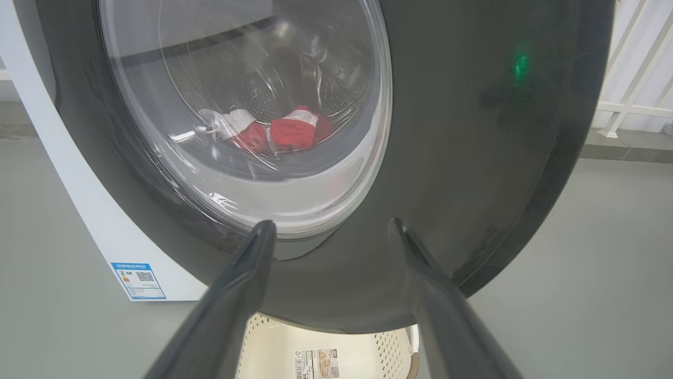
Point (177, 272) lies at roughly 20 inches from the camera.
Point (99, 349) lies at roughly 20 inches from the camera.
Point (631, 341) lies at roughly 23 inches from the camera.
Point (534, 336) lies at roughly 23 inches from the camera.
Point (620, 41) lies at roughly 50 inches from the camera.
